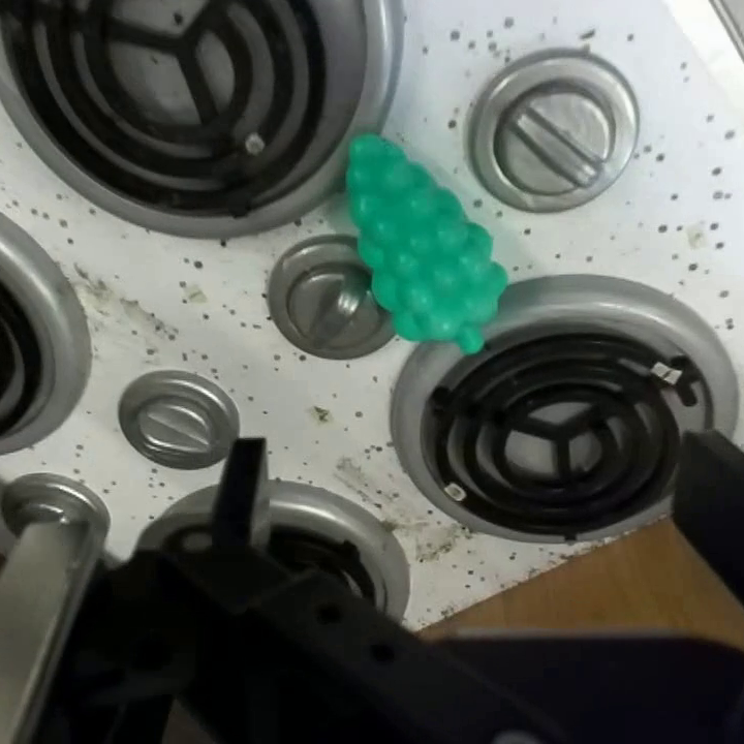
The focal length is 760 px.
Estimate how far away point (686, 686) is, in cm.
8.6
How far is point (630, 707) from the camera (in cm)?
8.3
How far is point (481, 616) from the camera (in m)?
0.370
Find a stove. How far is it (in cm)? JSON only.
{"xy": [190, 106], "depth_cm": 24.6}
